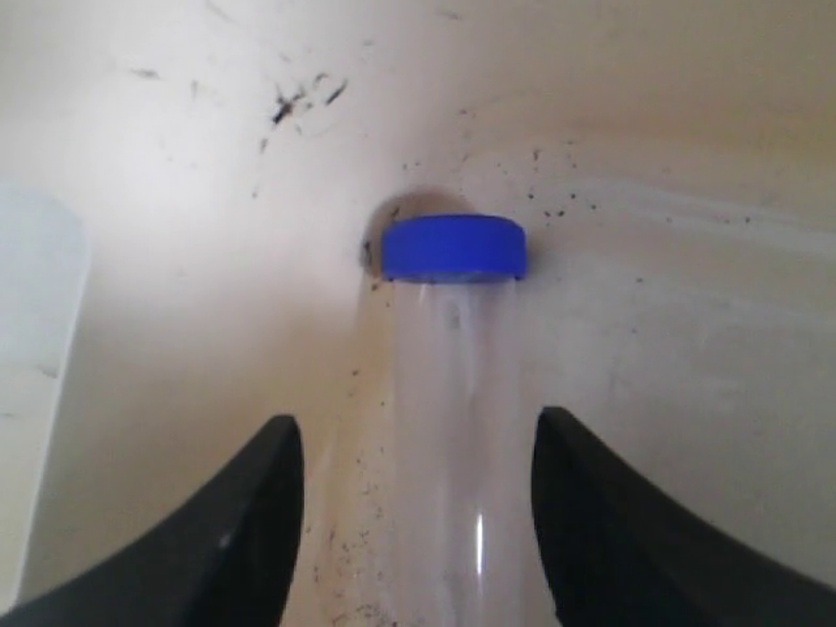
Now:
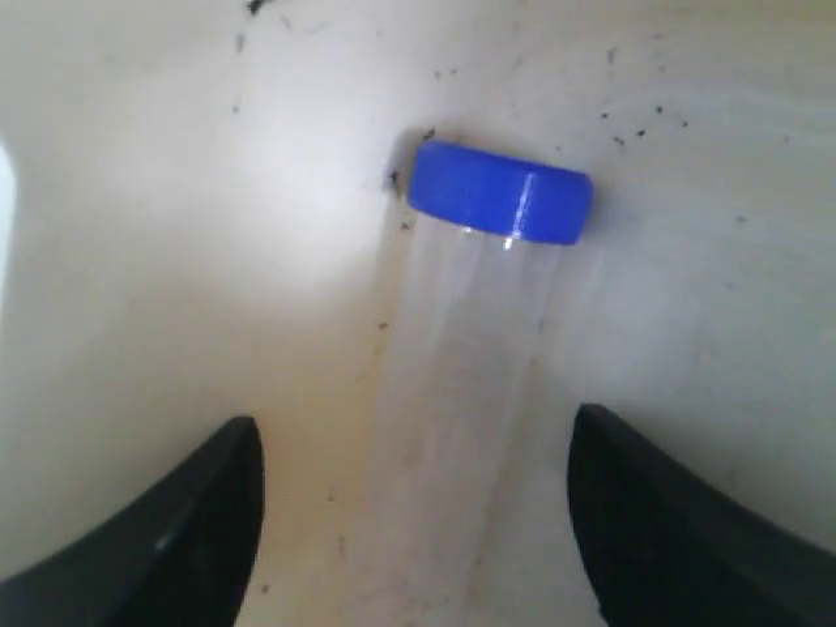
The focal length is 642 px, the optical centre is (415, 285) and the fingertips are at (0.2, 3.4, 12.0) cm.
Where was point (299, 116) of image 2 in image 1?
[299, 197]
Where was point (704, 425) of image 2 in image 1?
[625, 434]
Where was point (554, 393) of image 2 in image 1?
[517, 409]
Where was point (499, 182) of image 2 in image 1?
[464, 237]
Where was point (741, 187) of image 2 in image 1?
[639, 254]
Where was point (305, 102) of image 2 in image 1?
[304, 186]
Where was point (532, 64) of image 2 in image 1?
[475, 159]
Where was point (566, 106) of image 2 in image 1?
[502, 191]
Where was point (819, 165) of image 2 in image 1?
[691, 240]
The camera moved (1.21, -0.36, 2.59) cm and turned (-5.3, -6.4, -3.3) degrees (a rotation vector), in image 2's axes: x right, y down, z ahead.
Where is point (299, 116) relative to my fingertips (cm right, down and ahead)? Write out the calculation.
Match in image 1: (299, 197)
Lens distortion: small
Without the rotation = (299, 197) rotated by (5.3, 6.4, 3.3) degrees = (377, 133)
Shift in x = 377 − 299 = 78 px
Pixels from centre = 377 − 415 = -38 px
Depth = (focal length × move right − pixels from centre × move ahead) / shift = (642 × 1.21 − (-38) × 2.59) / 78 = (776.82 − (-98.42)) / 78 = 875.24 / 78 = 11.2 cm
Right of the camera = (x − centre x) × depth / focal length = (299 − 415) × 11.2 / 642 = -2.0 cm
Down from the camera = (y − centre y) × depth / focal length = (116 − 285) × 11.2 / 642 = -2.9 cm
Offset = (right, down, depth) − fingertips = (-2.0, -2.9, 11.2) − (0.2, 3.4, 12.0) = (-2.2, -6.3, -0.8) cm
Between the fingers? no
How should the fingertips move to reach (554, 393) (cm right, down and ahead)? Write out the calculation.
Match in image 1: (517, 409)
Lens distortion: small
Without the rotation = (517, 409) rotated by (5.3, 6.4, 3.3) degrees = (584, 358)
Shift in y = 358 − 393 = -35 px
Pixels from centre = 358 − 285 = 73 px
Depth = (focal length × move down − pixels from centre × move ahead) / shift = (642 × (-0.36) − 73 × 2.59) / (-35) = (-231.12 − 189.07) / (-35) = -420.19 / (-35) = 12.0 cm
Right of the camera = (x − centre x) × depth / focal length = (554 − 415) × 12.0 / 642 = 2.6 cm
Down from the camera = (y − centre y) × depth / focal length = (393 − 285) × 12.0 / 642 = 2.0 cm
Offset = (right, down, depth) − fingertips = (2.6, 2.0, 12.0) − (0.2, 3.4, 12.0) = (2.4, -1.4, 0.0) cm
Between the fingers? maybe
